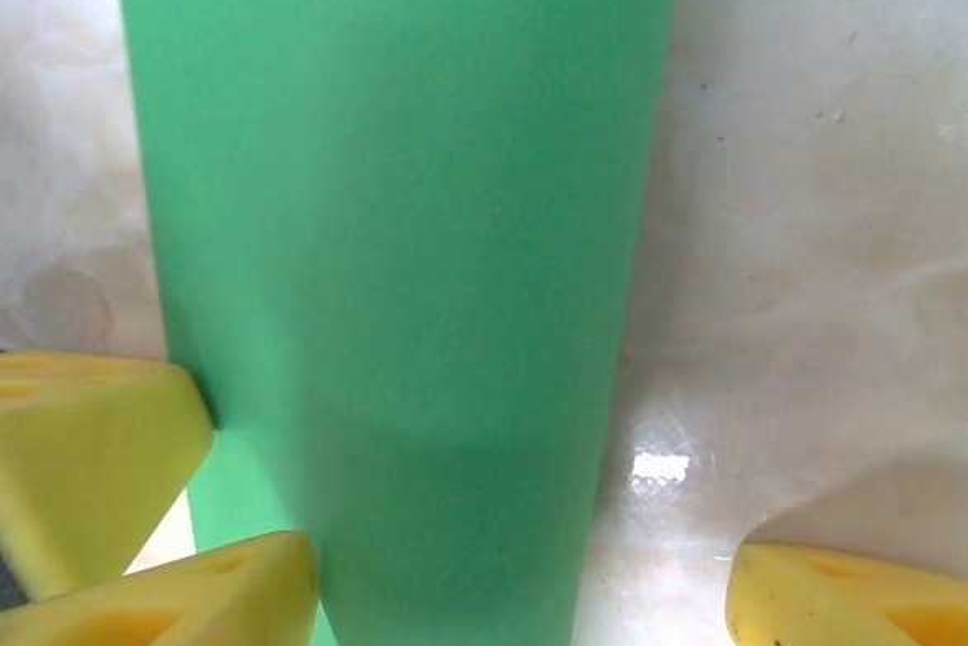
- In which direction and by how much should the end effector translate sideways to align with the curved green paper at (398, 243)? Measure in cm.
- Left by 1.6 centimeters.
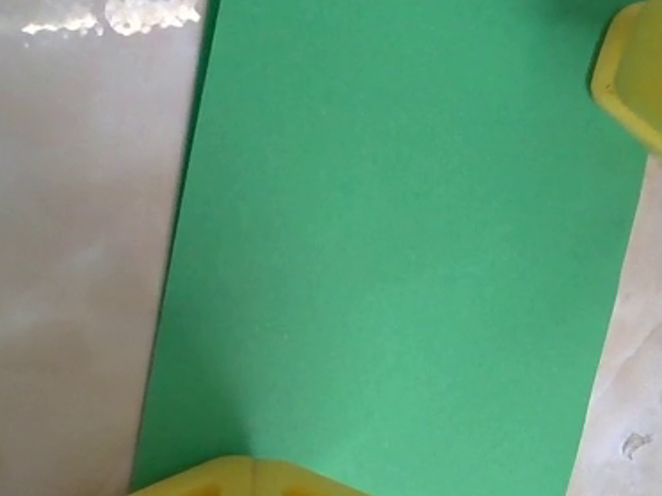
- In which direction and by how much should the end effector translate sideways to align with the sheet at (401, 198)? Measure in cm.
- Right by 2.0 centimeters.
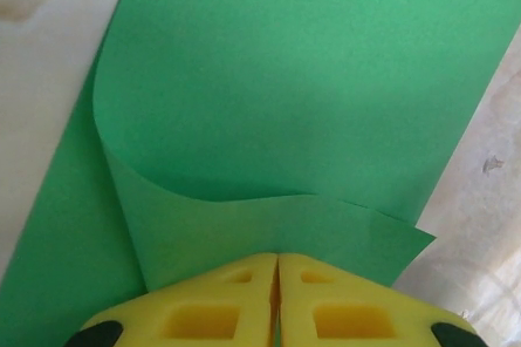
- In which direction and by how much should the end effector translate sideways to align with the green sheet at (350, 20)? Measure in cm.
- Right by 1.3 centimeters.
